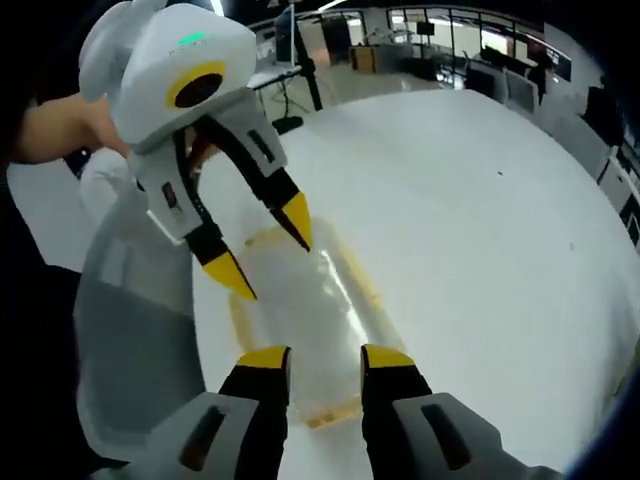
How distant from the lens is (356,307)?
223 millimetres

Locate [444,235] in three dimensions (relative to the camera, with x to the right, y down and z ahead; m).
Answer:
(0.160, -0.013, 0.248)

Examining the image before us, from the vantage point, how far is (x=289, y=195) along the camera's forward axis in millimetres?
150

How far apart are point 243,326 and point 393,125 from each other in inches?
20.22

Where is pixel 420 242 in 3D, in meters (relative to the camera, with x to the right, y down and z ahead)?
(0.124, -0.004, 0.250)

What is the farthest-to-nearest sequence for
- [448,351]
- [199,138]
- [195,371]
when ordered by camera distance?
[195,371] → [448,351] → [199,138]

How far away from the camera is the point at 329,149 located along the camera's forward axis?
1.336 feet

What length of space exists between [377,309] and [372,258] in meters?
0.064

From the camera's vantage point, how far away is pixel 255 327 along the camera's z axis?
0.761ft

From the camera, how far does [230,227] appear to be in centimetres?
33.5

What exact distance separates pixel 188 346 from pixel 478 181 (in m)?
0.544

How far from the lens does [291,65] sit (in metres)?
0.470

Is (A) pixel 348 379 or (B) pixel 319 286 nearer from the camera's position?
(A) pixel 348 379

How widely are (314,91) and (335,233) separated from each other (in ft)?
2.426

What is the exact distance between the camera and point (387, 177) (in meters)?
0.328

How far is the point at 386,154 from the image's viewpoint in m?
0.365

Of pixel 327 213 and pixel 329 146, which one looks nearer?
pixel 327 213

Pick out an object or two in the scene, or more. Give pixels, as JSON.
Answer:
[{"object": "grey mesh chair", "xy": [130, 330]}]
